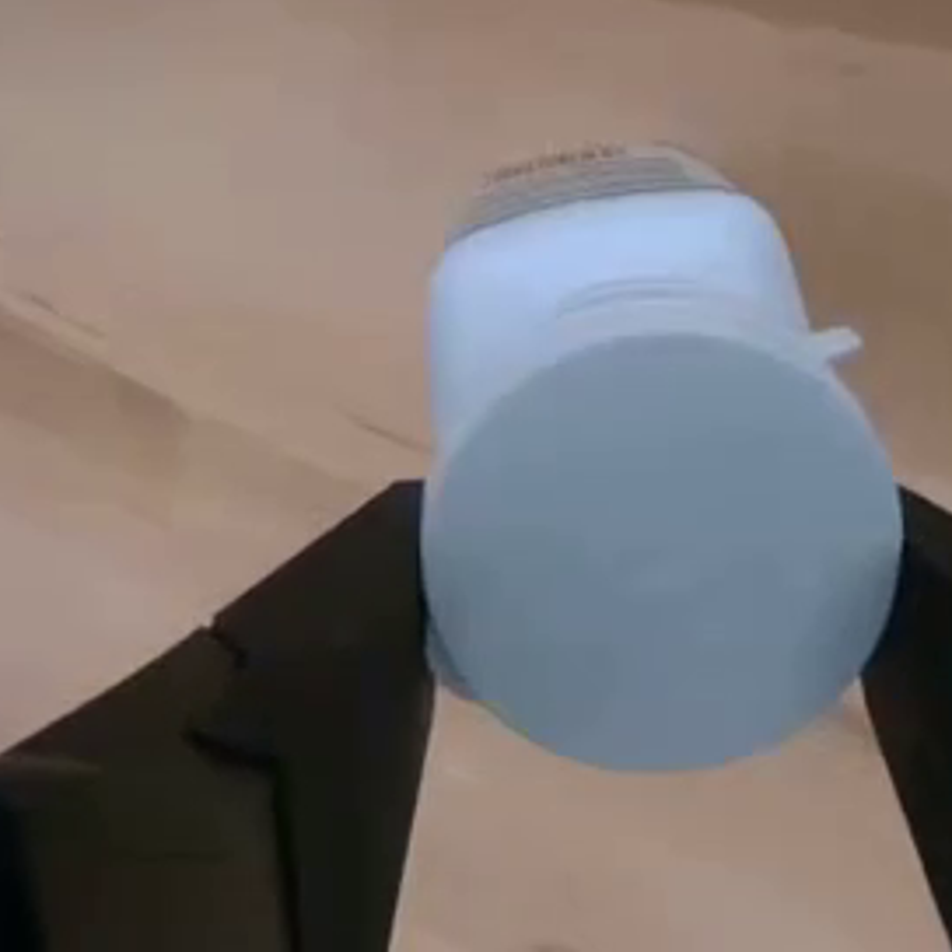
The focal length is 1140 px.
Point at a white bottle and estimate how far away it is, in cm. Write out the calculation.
Location: (663, 498)
Edges: (439, 458), (883, 458)
Apparent size = 883 - 439 = 444 px
True size ≈ 3.6 cm
Distance from the camera = focal length * true size / apparent size = 1140 * 3.6 / 444 = 9.2 cm
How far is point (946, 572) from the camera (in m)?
0.085
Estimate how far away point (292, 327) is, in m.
0.241
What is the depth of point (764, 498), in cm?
9.1
